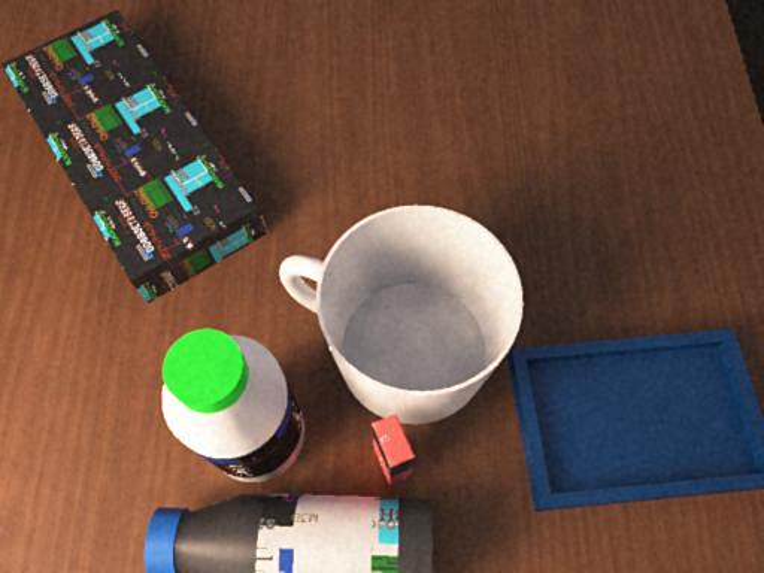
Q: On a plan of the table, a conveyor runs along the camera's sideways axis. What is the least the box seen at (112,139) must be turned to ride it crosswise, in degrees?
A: about 34 degrees
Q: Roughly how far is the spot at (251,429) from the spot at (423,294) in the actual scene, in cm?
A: about 15 centimetres
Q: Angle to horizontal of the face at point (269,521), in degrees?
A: about 22 degrees
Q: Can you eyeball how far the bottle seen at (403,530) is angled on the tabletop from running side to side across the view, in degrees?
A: about 2 degrees
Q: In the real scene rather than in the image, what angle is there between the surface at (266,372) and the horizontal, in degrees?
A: about 61 degrees
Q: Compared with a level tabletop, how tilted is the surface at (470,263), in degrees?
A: about 86 degrees
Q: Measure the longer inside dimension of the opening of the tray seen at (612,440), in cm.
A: about 11 centimetres
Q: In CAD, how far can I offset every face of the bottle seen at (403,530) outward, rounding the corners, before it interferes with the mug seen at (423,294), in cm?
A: about 4 centimetres
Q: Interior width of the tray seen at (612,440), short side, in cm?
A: about 7 centimetres
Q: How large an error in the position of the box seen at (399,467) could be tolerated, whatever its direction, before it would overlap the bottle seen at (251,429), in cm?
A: about 4 centimetres
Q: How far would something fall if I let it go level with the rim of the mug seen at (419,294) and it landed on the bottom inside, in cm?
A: about 8 centimetres
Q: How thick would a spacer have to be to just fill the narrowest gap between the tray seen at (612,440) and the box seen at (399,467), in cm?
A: about 6 centimetres
